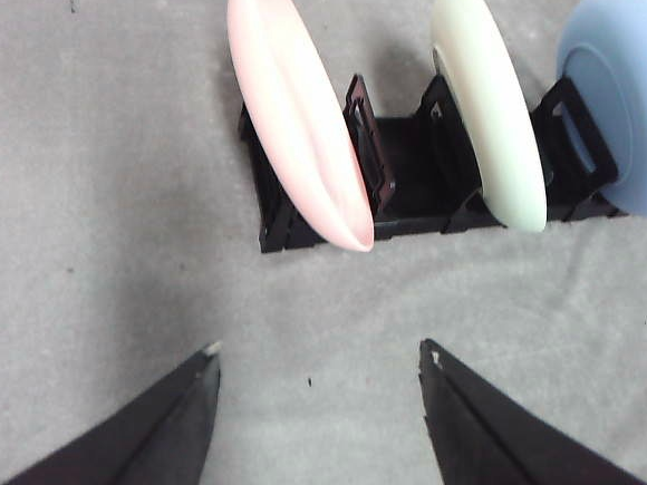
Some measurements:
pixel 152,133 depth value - 0.41 m
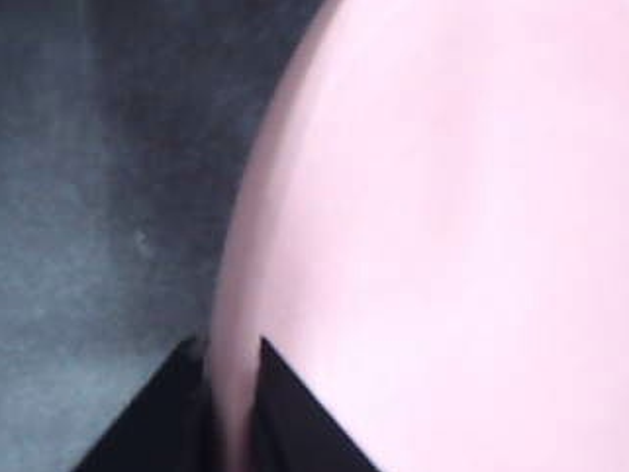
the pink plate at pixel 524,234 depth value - 0.20 m
